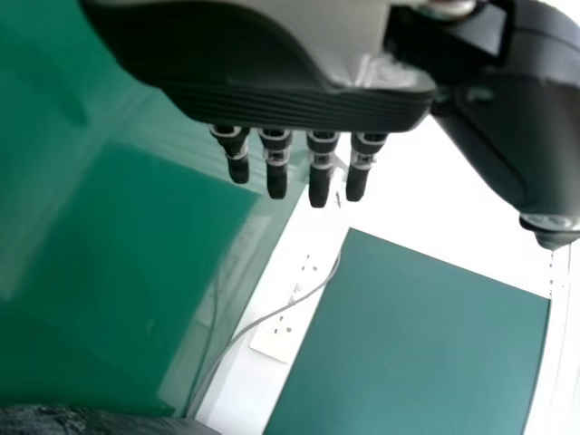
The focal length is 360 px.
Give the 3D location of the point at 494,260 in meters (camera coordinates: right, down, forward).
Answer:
(0.379, 0.101, 0.622)

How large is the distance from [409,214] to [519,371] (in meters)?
0.37

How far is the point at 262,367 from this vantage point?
1.752ft

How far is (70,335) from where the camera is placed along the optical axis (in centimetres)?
19.7

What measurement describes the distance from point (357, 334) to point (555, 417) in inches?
17.02

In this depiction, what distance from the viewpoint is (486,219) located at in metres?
0.66

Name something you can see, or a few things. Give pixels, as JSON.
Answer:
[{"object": "grey cable", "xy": [272, 314]}]

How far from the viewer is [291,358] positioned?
54.4 cm

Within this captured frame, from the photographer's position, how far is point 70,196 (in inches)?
7.09

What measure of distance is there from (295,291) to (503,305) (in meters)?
0.39

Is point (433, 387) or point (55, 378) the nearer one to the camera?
point (55, 378)

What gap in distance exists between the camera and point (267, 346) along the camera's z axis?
54.3 centimetres

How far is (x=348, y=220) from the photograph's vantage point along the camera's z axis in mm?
650

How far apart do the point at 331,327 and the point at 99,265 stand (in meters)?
0.43

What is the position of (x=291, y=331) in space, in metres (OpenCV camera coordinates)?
(-0.010, 0.199, 0.559)

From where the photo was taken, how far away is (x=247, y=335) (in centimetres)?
54.1

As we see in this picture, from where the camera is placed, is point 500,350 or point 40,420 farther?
point 500,350
